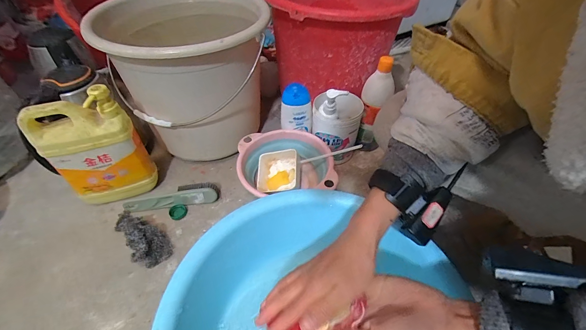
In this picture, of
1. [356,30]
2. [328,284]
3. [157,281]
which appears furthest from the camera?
[356,30]

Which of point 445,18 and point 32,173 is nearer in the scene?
point 32,173

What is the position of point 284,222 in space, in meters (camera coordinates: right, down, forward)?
(-0.013, 0.093, 0.447)

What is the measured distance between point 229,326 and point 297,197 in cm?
21.5

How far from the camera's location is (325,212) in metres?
0.447

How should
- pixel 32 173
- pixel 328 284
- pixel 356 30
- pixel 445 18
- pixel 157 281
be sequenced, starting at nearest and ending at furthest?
pixel 328 284 < pixel 157 281 < pixel 356 30 < pixel 32 173 < pixel 445 18

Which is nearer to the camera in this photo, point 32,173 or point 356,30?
point 356,30

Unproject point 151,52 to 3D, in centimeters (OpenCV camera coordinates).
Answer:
(-21.3, -16.9, 42.1)

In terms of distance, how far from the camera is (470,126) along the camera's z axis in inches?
11.15

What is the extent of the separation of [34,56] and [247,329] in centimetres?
80.0

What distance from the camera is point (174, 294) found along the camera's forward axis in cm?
34.3

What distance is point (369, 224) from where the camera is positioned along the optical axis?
29.7cm

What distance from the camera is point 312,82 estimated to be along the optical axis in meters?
0.642

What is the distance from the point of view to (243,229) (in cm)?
41.7

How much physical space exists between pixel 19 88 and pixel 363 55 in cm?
96.8

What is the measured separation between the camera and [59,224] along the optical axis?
56.2 cm

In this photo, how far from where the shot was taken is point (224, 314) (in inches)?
16.41

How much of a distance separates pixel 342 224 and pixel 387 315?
202 millimetres

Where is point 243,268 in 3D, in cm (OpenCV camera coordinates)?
(-7.8, 16.3, 43.8)

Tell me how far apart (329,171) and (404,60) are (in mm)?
704

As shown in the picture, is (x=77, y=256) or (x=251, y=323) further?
(x=77, y=256)

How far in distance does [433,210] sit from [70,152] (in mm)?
571

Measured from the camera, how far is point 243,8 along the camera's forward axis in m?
0.611
